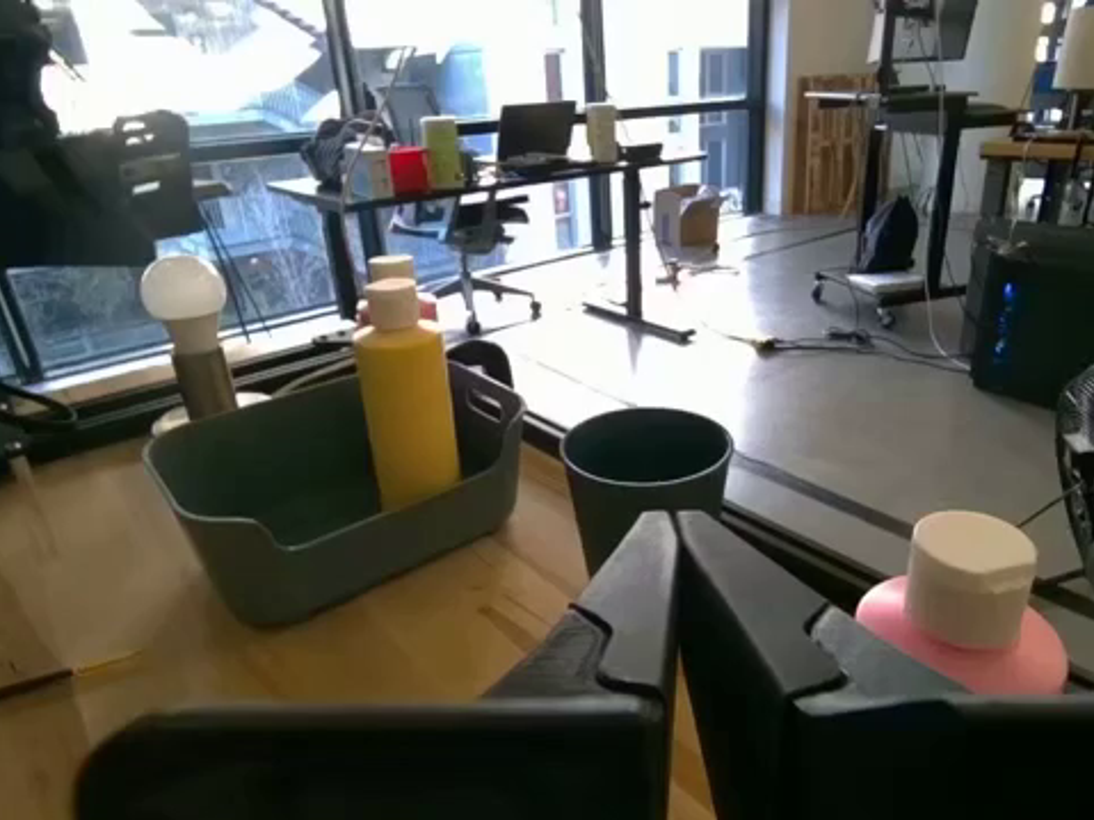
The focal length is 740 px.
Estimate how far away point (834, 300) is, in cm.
371.9
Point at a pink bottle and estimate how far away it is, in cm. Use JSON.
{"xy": [948, 613], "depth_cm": 17.1}
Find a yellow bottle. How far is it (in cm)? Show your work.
Pixel: (400, 343)
Edges: (386, 279), (424, 495)
Span in the image = √((424 − 386)² + (495 − 279)²) = 219 px
Physical span ≈ 12.9 cm
Depth = focal length × physical span / span in the image = 740 × 12.9 / 219 = 43.6 cm
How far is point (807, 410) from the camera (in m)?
2.61
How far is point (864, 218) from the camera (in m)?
3.76
